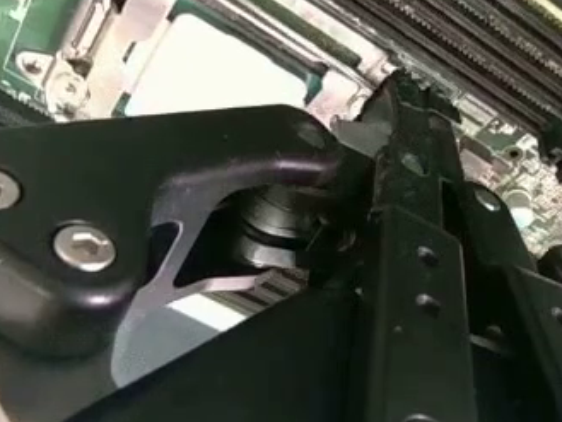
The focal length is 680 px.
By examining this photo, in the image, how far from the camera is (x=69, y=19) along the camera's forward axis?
18.5 cm

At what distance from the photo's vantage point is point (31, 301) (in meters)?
0.069

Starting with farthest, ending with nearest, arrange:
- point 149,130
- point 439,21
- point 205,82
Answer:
point 205,82
point 439,21
point 149,130

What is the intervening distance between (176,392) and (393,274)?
3.0cm

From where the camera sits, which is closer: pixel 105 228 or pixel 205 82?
pixel 105 228

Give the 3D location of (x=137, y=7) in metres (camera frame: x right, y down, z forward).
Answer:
(-0.035, -0.050, 0.169)

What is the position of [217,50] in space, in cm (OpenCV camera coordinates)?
(-1.6, -4.1, 17.2)

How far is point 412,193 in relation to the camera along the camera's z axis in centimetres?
10.8

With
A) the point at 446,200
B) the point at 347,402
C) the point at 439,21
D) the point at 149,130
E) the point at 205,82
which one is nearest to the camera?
the point at 347,402

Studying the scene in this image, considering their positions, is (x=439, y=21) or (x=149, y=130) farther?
(x=439, y=21)

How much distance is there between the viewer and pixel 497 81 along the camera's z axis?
169 millimetres

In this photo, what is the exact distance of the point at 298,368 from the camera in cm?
7.5

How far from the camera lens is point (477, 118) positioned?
182mm

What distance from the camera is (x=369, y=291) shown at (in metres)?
0.084

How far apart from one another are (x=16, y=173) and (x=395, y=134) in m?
0.070

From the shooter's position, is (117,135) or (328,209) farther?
(328,209)

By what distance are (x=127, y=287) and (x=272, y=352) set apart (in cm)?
1.7

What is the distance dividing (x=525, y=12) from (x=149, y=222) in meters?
0.113

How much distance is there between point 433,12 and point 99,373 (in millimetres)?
119

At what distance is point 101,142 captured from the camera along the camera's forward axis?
0.286 ft

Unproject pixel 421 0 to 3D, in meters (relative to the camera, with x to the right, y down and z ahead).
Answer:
(0.033, -0.050, 0.157)

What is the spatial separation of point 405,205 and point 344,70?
7.8 centimetres

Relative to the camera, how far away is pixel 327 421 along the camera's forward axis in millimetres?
71
